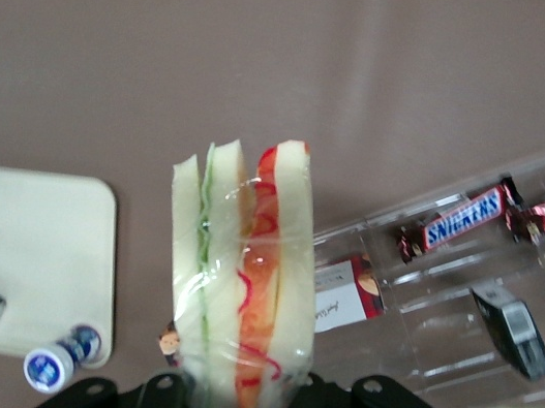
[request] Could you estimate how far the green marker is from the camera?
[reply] This image doesn't seem to have a green marker in it.
